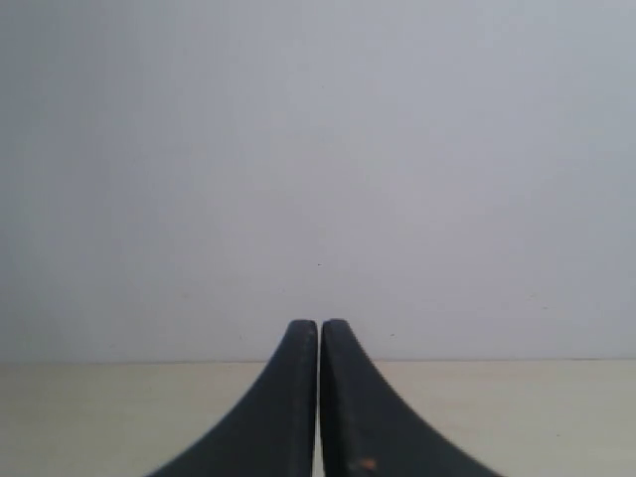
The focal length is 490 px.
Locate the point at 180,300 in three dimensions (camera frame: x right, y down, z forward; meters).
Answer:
(-0.207, 0.124, 0.748)

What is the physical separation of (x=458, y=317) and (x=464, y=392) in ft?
0.310

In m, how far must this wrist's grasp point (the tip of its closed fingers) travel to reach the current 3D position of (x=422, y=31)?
0.493

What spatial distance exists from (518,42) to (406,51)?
0.379 feet

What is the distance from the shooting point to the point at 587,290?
0.613 m

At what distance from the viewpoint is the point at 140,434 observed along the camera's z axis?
25.53 inches

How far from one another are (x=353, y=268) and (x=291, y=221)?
4.19 inches

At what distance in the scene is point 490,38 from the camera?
1.727ft

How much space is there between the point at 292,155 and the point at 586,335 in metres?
0.443

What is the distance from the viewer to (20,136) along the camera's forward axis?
69.2 cm

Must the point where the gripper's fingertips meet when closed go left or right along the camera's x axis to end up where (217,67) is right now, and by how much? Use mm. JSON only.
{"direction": "left", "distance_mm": 120}

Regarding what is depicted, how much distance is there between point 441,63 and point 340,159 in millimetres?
161

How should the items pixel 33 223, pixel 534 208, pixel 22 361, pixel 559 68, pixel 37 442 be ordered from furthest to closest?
1. pixel 22 361
2. pixel 33 223
3. pixel 37 442
4. pixel 534 208
5. pixel 559 68

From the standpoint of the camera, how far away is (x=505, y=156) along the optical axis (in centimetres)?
57.0

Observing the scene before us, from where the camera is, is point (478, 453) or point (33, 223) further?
point (33, 223)

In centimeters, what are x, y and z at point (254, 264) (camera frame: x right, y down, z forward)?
(-8.8, 6.5, 69.6)

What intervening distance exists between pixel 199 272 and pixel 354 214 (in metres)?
0.252

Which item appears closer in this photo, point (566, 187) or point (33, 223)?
point (566, 187)

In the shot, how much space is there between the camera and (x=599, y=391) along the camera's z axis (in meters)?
0.589

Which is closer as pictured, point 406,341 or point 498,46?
point 498,46

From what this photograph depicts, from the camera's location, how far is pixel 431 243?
0.630 metres

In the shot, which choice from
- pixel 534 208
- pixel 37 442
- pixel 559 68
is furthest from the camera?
pixel 37 442

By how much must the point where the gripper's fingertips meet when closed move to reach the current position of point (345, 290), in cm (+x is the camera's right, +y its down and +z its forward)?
(4.0, 6.8, 56.2)

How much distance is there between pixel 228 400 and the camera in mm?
685

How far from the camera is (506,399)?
60.0 centimetres

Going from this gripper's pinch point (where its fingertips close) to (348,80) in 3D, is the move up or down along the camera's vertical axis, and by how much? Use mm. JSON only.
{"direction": "up", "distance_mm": 193}

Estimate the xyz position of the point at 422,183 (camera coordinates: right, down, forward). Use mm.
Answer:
(130, -44, 602)
